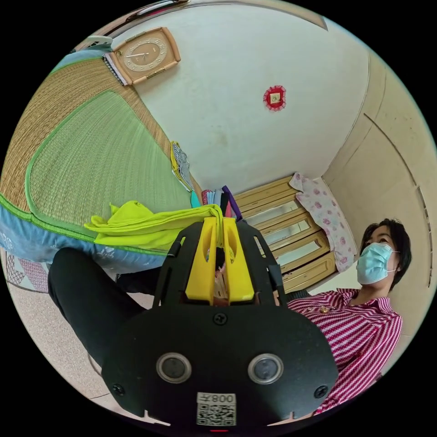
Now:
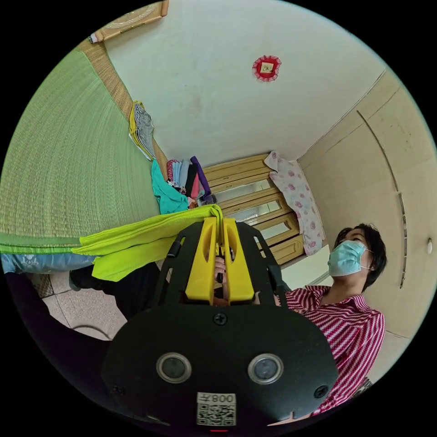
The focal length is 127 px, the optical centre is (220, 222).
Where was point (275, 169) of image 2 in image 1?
[300, 190]
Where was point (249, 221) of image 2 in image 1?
[281, 242]
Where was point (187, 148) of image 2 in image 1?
[219, 179]
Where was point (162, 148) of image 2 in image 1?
[197, 180]
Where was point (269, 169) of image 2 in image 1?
[294, 190]
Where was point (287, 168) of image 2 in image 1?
[311, 187]
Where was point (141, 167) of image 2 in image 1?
[183, 197]
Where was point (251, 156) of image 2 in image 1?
[276, 180]
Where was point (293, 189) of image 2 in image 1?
[320, 207]
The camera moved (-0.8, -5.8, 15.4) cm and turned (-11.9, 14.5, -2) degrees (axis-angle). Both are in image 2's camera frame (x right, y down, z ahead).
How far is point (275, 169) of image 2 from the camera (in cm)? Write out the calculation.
Match in image 1: (300, 190)
Lens distortion: too large to triangulate
Estimated depth ~ 209.9 cm
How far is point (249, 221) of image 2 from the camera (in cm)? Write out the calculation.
Match in image 1: (281, 242)
Lens distortion: too large to triangulate
Estimated depth ~ 209.8 cm
